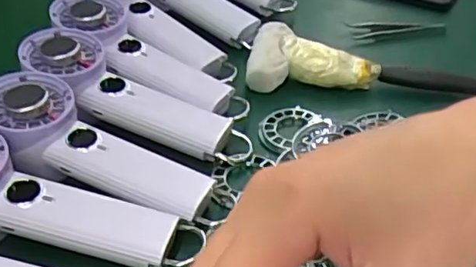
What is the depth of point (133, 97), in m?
0.434
